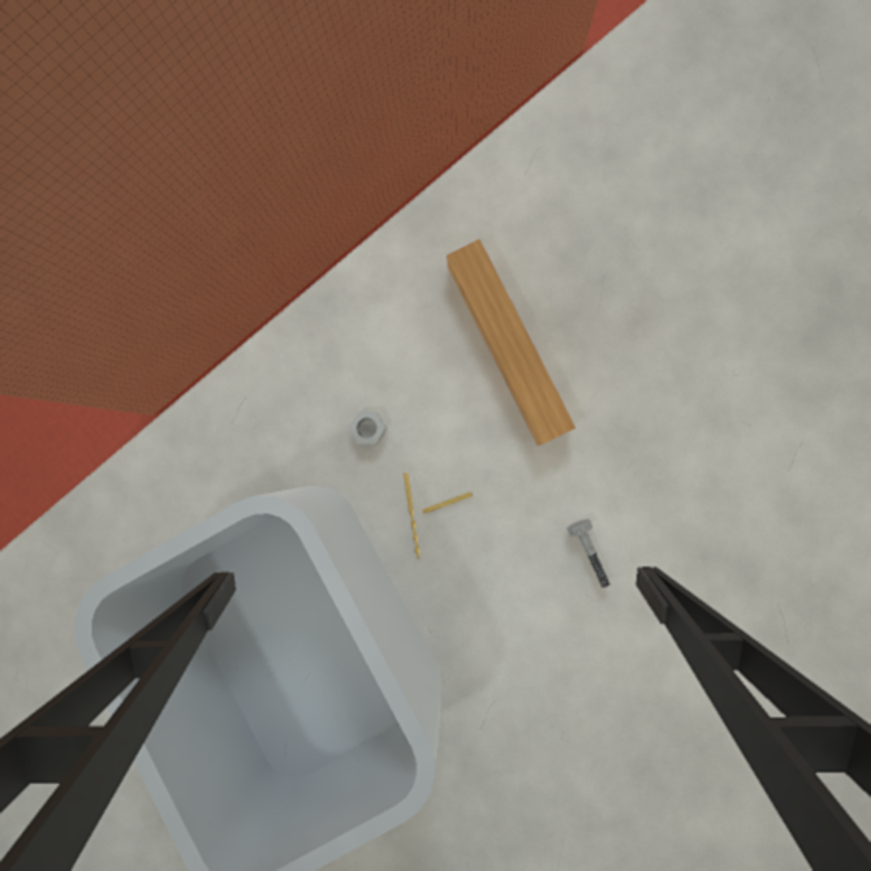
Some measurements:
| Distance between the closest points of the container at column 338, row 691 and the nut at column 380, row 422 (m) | 0.033 |
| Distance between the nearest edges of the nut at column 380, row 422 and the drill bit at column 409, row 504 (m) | 0.024 |
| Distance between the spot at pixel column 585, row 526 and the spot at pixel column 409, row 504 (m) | 0.105 |
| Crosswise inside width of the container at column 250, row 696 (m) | 0.108 |
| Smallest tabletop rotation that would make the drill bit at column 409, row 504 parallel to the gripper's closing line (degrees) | 82 |
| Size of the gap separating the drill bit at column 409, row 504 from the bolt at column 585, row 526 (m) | 0.089 |
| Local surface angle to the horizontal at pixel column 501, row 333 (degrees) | 0 |
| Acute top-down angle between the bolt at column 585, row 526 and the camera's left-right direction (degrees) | 66 |
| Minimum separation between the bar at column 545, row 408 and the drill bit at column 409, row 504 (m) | 0.078 |
